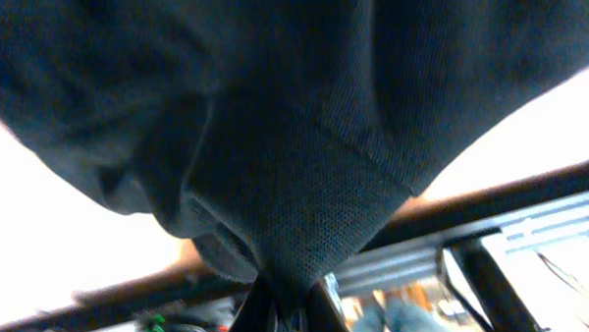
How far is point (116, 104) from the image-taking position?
156mm

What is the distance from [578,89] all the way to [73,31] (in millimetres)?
266

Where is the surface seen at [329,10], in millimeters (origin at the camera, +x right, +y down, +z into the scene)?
(14, -62, 128)

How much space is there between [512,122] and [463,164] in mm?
38

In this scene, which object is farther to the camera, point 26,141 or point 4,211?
point 4,211

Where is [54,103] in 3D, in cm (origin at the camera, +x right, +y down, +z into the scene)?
(-11.8, -3.1, 15.4)

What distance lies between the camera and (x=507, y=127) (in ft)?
0.649

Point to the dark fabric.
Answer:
[291,169]

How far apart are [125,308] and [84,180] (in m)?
0.140

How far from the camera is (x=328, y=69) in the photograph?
5.12 inches

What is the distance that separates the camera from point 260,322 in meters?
0.062

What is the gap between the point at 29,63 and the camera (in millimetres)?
144

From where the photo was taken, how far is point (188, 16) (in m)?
0.133

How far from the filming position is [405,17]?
0.440 feet

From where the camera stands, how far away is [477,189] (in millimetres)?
231

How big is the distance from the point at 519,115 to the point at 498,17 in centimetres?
7.8

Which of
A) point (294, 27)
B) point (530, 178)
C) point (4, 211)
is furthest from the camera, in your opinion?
point (530, 178)

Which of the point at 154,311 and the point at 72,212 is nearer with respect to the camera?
the point at 72,212
